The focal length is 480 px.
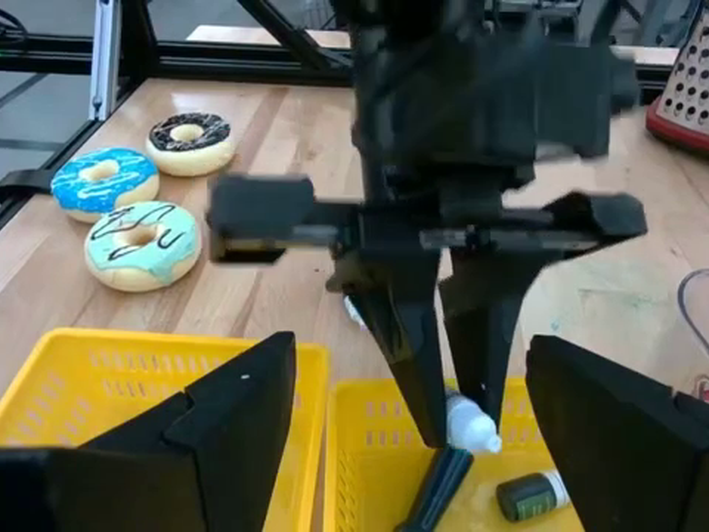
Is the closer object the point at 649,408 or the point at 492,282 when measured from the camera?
the point at 649,408

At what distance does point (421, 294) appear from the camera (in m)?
0.17

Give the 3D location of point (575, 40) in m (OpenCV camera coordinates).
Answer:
(0.063, -0.064, 0.135)

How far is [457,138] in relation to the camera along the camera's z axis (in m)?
0.14

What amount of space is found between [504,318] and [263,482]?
0.13 m

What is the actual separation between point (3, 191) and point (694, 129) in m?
0.65

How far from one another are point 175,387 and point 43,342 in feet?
0.23

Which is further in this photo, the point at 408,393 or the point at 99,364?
the point at 99,364

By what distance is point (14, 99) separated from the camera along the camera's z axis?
7.776ft

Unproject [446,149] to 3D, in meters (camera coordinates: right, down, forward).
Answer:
(0.029, -0.036, 0.150)

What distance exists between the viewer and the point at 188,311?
336 millimetres

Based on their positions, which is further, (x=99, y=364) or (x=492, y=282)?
(x=99, y=364)

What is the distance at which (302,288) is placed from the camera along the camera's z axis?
35.0cm

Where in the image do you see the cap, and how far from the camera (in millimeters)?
(474,429), 169 millimeters

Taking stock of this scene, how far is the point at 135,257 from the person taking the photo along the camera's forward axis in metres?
0.33

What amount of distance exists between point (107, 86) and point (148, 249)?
300 mm

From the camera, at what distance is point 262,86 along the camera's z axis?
0.59 meters

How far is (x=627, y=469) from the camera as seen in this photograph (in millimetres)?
70
